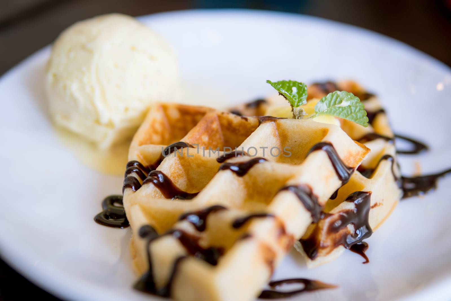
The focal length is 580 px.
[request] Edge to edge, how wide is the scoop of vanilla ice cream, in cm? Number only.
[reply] 5.2
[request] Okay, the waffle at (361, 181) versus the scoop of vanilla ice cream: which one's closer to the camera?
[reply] waffle
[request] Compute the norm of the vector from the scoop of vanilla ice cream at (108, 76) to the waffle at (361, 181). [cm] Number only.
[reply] 11.5
